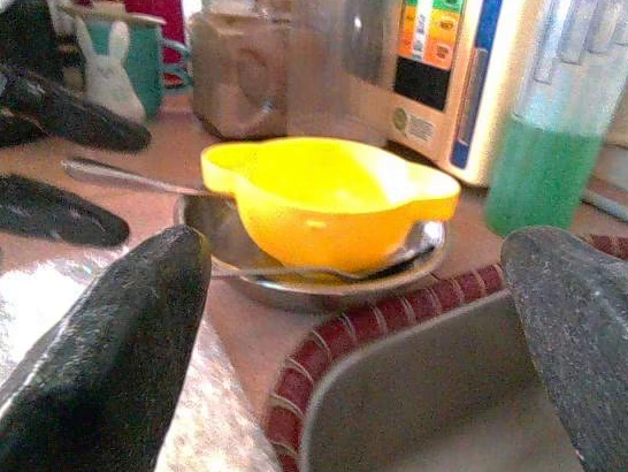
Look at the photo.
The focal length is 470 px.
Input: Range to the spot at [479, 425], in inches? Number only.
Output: 13.4
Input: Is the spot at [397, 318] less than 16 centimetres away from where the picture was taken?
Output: no
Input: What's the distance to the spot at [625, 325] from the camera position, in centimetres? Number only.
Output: 6.2
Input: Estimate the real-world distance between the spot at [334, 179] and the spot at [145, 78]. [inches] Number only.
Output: 10.4
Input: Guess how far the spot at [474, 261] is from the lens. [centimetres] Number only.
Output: 29.9
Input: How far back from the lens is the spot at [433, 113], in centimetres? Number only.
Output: 36.9
